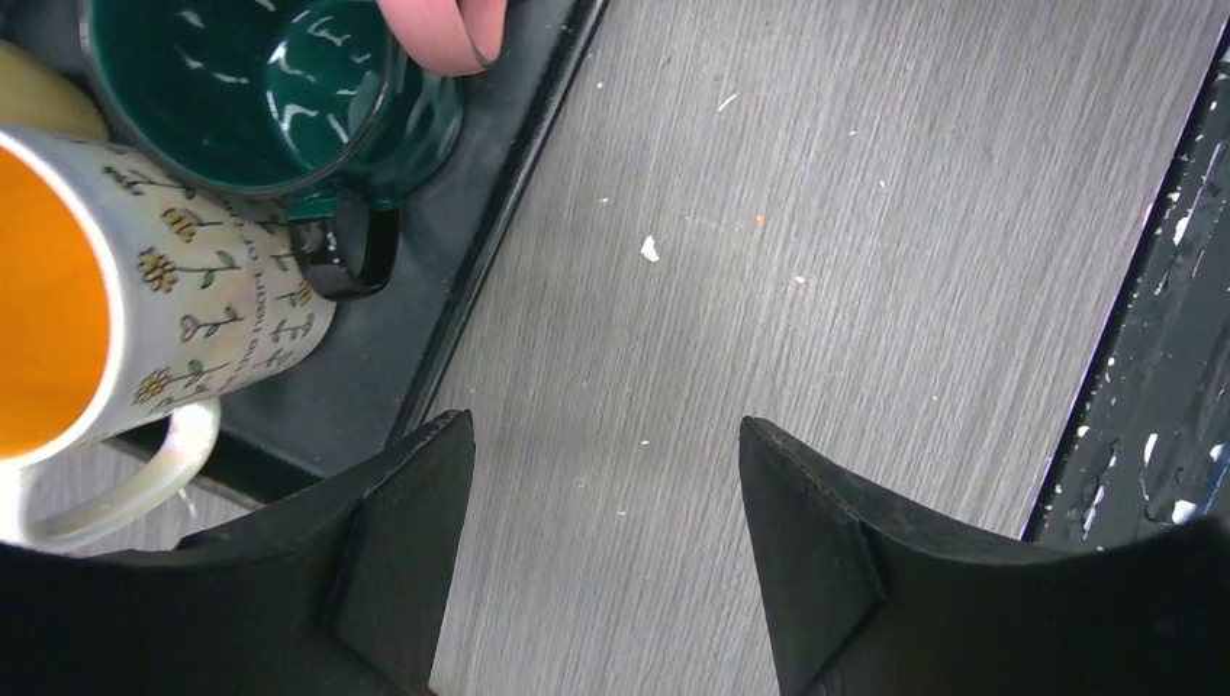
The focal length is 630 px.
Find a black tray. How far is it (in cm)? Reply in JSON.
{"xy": [309, 421], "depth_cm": 27.7}
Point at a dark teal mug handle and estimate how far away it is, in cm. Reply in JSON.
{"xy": [335, 282], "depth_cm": 19.7}
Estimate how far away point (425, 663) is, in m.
0.12
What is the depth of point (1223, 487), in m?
0.27
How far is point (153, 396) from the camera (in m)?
0.17
